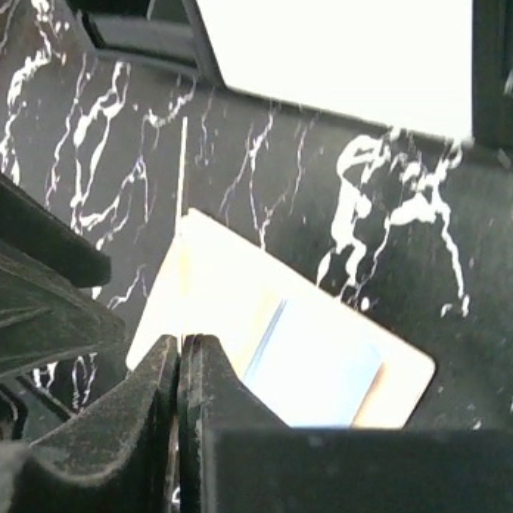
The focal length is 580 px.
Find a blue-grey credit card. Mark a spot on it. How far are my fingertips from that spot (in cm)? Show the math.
Where the fingertips would meet: at (183, 345), depth ≈ 14.9 cm
Blue-grey credit card: at (313, 373), depth ≈ 26.2 cm
Ahead = object depth - fingertip depth = 26.2 - 14.9 = 11.3 cm
Right of the fingertips ≈ 5.2 cm
Down from the fingertips ≈ 2.6 cm
Distance = sqrt(ahead^2 + right^2 + down^2) = sqrt(11.3^2 + 5.2^2 + 2.6^2) = 12.7 cm
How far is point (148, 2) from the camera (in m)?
0.352
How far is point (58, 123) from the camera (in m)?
0.423
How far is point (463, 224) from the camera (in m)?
0.229
